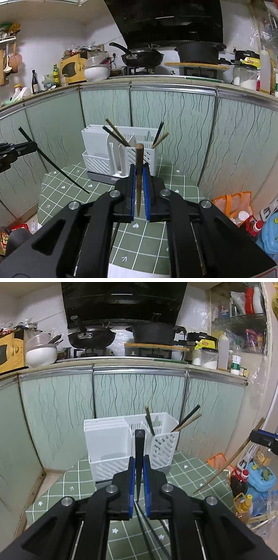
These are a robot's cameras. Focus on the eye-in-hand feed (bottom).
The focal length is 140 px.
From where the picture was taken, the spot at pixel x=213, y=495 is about 35.4 cm away.
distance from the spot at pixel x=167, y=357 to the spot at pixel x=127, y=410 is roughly 51.2 cm
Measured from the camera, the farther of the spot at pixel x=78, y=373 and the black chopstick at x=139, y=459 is the spot at pixel x=78, y=373.
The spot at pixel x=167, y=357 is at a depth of 91.5 cm.
